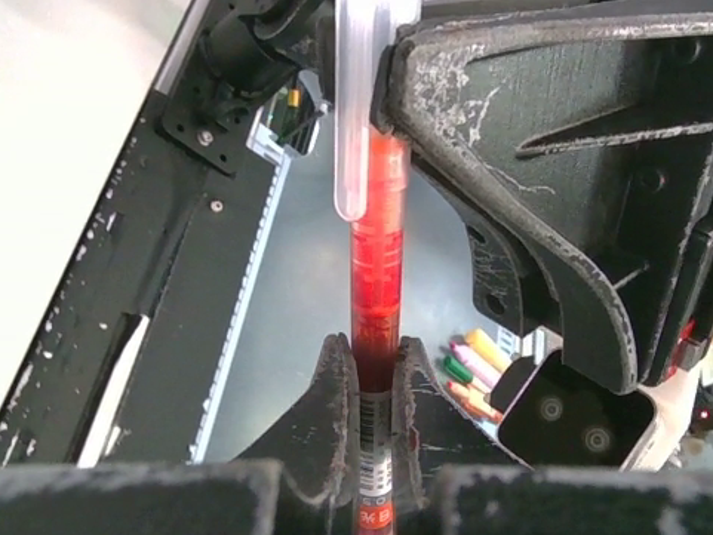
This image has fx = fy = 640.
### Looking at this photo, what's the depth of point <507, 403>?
Approximately 23.3 cm.

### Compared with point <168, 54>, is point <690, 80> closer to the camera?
Yes.

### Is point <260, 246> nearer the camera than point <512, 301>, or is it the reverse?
Point <512, 301>.

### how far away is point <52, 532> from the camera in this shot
Approximately 3.3 cm.

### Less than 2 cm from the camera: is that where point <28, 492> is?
No.

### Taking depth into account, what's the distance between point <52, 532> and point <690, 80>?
Approximately 14.1 cm.

